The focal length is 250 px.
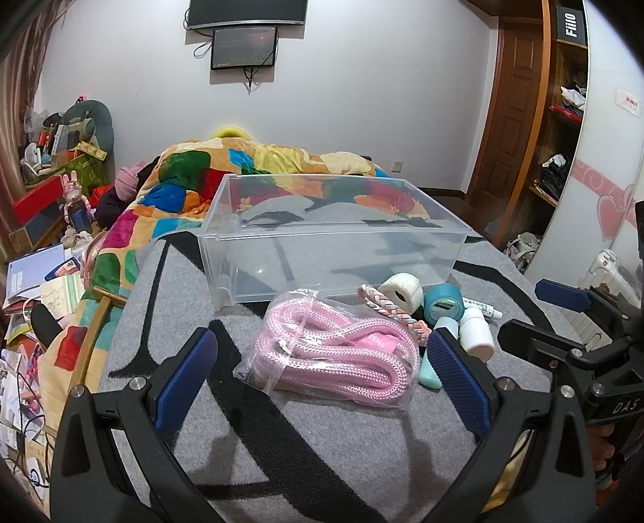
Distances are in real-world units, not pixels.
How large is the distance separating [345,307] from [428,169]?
7.238 feet

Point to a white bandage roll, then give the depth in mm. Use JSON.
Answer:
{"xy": [402, 292], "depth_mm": 199}

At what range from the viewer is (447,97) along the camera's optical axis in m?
1.594

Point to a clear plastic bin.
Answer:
(334, 255)

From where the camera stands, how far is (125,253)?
39.9 cm

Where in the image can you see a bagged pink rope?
(334, 354)

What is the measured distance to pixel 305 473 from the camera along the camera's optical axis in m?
0.107

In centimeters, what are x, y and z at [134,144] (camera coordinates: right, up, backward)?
(-127.3, 78.6, -122.0)

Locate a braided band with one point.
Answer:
(396, 313)

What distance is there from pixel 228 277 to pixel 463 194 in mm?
2640

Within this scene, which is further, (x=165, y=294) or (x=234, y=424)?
(x=165, y=294)

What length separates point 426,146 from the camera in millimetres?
1870

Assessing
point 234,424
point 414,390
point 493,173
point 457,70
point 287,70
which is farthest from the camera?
point 493,173

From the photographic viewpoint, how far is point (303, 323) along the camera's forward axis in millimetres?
165

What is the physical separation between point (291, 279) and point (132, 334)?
15.3cm

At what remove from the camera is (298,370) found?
13.9cm

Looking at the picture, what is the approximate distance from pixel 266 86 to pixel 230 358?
1.666 meters

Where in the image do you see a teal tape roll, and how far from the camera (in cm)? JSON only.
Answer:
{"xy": [443, 305], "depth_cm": 20.0}

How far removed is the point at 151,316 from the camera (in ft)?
0.613

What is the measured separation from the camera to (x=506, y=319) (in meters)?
0.219

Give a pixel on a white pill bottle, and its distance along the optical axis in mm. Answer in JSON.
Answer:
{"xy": [476, 331], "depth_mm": 172}

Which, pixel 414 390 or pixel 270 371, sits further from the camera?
pixel 414 390

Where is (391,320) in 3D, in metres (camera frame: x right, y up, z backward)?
(0.052, -0.045, -0.182)
